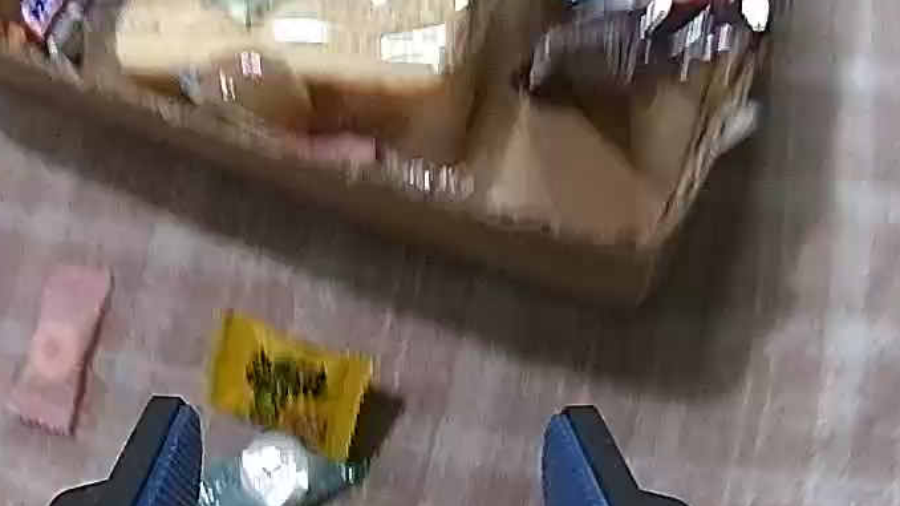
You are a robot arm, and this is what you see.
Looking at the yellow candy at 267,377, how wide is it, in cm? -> 2.4 cm
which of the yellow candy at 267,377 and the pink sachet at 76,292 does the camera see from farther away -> the pink sachet
